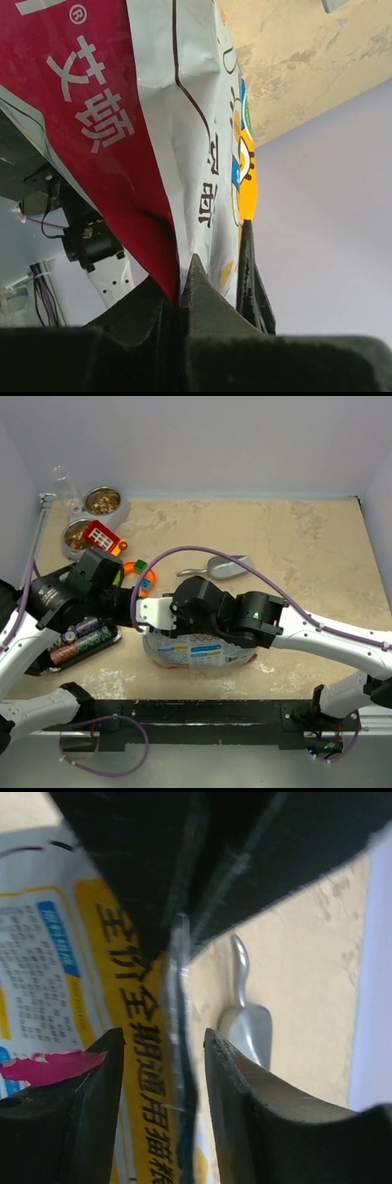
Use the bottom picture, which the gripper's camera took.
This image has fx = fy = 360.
(1) Check whether the bag at 26,973 sits less than 5 centimeters away from the jaw tips.
Solution: No
